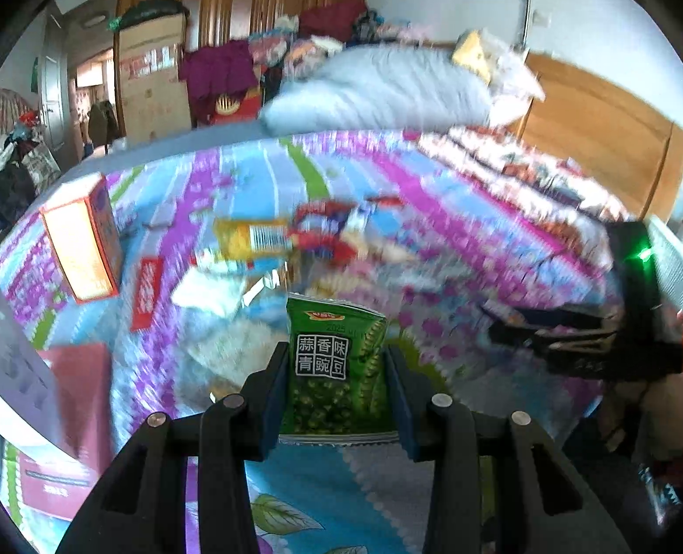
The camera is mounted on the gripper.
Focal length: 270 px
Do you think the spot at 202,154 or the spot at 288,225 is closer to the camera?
the spot at 288,225
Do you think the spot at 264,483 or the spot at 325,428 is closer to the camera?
the spot at 325,428
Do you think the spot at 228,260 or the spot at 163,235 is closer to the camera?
the spot at 228,260
